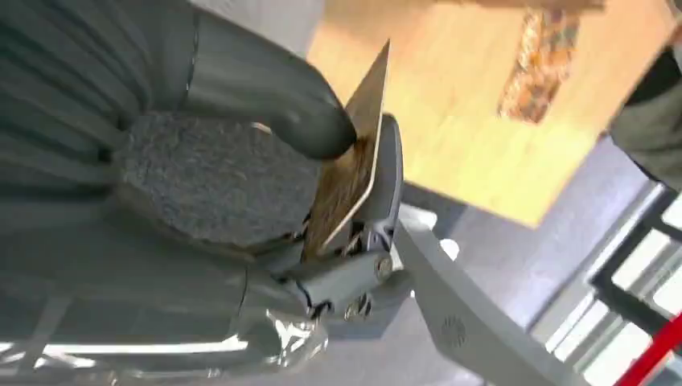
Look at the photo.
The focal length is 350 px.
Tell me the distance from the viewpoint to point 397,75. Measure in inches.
Roughly 11.4 in from the viewpoint.

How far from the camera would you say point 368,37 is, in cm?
Roughly 26.3 cm from the viewpoint.

